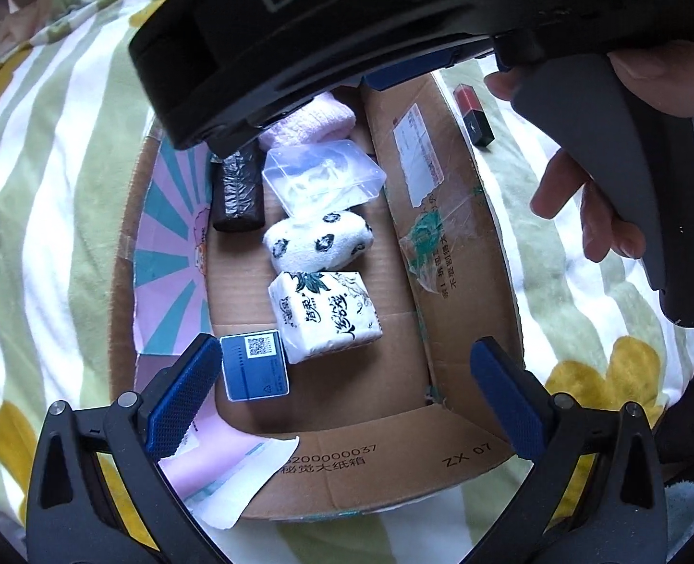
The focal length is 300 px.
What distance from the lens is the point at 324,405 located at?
0.194m

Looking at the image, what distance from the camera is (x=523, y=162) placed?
26.9 centimetres

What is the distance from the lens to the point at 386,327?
21.4cm

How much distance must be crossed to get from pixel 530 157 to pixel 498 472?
0.327 metres

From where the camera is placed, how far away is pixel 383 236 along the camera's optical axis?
0.230 m

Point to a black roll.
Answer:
(236, 189)

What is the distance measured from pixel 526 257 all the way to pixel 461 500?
0.223 m

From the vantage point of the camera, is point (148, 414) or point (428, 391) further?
point (428, 391)

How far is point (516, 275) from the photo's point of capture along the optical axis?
0.777 feet

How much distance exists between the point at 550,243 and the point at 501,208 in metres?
0.070

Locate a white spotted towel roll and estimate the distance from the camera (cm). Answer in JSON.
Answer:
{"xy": [317, 242], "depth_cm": 18.6}

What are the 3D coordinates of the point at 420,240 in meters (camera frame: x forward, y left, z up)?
(0.195, -0.050, 0.028)

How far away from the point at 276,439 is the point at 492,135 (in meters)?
0.339

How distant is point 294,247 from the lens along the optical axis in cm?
18.4

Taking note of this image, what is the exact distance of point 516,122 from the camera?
0.929 feet

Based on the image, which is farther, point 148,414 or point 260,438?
point 260,438

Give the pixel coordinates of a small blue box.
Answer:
(254,364)

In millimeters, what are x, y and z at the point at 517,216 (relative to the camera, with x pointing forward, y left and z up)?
(251, -168, 62)

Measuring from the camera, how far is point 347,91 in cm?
25.3

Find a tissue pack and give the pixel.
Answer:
(324,313)

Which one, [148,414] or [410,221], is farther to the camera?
[410,221]

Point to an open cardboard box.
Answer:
(462, 296)

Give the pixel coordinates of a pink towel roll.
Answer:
(313,118)
